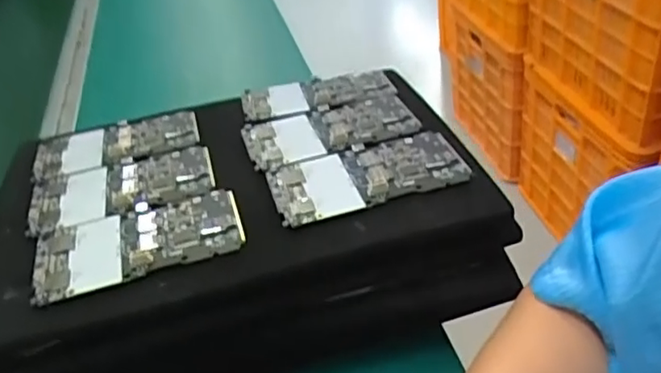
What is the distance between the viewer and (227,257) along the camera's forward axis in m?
0.37

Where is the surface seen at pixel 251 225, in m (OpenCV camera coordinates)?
(-0.051, 0.025, 0.393)

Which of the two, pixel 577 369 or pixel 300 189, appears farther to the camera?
pixel 300 189

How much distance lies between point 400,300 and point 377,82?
21.7cm

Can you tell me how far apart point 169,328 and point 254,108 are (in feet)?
0.67

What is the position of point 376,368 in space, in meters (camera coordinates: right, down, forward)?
(0.032, 0.124, 0.418)

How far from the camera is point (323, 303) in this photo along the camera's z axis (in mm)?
383

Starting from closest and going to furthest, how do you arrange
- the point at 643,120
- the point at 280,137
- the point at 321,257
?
the point at 321,257, the point at 280,137, the point at 643,120

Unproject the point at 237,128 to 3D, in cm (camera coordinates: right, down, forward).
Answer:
(-7.1, -4.4, 46.5)

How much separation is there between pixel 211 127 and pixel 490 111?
4.335 ft

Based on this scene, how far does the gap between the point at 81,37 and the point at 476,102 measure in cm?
124.7

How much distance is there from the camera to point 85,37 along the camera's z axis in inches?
35.29

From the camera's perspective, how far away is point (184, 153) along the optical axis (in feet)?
1.50

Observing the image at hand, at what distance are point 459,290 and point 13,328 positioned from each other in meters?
0.27

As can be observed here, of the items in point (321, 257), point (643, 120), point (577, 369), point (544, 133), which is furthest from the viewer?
point (544, 133)

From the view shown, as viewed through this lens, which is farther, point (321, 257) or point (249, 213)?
point (249, 213)

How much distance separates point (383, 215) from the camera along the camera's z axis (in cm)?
38.9

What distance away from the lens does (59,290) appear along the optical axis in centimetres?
35.8

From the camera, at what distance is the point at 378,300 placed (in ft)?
1.28

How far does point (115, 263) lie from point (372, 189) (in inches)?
6.59

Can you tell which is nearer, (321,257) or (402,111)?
(321,257)

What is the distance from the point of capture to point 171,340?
36.7cm

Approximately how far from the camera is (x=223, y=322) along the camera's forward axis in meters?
0.37
